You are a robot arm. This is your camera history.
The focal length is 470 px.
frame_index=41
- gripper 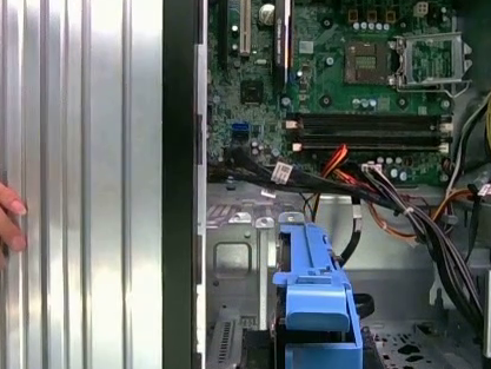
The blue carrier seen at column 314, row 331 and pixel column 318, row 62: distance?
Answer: Estimated: 349 millimetres.
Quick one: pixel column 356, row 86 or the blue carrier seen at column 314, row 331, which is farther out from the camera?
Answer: Probably pixel column 356, row 86.
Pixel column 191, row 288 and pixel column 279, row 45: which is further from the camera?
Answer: It would be pixel column 279, row 45.
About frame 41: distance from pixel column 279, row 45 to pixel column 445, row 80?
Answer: I'd say 166 millimetres.
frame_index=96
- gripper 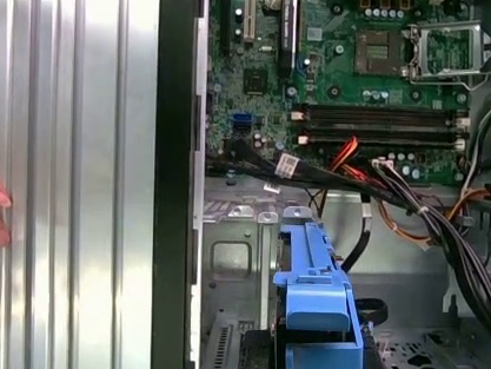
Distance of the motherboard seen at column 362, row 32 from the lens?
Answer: 408 millimetres or so.
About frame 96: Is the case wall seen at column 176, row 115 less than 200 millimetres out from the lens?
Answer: No.
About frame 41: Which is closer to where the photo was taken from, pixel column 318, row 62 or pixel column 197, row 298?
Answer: That would be pixel column 197, row 298.
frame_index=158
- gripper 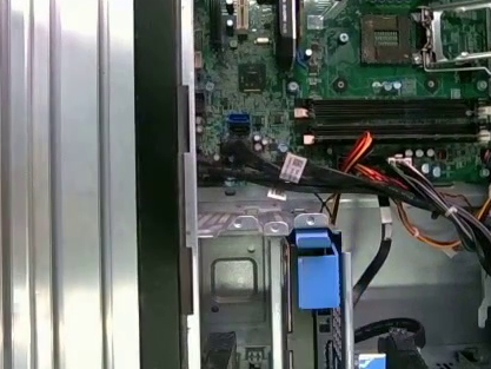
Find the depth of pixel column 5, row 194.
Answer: It's about 395 millimetres away.
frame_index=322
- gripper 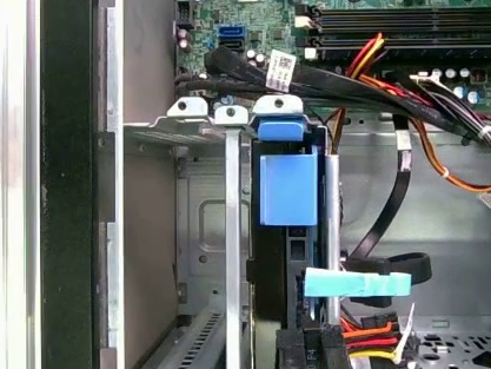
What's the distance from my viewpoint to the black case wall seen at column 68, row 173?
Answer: Somewhere near 165 millimetres.
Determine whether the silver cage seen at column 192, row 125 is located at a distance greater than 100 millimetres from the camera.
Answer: Yes.
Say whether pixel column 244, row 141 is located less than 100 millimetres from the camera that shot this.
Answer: No.
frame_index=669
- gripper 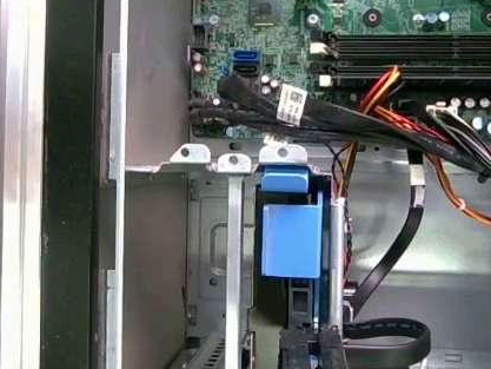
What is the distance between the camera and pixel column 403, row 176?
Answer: That's 312 millimetres.
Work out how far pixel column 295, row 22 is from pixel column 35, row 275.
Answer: Estimated: 262 millimetres.
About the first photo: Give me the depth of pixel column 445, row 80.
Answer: Looks like 419 millimetres.
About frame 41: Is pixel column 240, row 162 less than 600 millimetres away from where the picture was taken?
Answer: Yes.
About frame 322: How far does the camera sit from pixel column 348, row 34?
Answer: It's about 299 millimetres away.
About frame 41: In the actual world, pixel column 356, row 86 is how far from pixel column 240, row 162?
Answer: Just about 138 millimetres.
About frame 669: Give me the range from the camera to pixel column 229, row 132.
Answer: 306 millimetres from the camera.
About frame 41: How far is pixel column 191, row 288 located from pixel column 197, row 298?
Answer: Around 12 millimetres, point to point.
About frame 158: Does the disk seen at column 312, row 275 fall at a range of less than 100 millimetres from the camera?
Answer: No.
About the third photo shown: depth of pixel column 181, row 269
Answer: Pixel column 181, row 269 sits about 223 millimetres away.
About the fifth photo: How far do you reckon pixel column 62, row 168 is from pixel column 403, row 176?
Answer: The distance is about 225 millimetres.
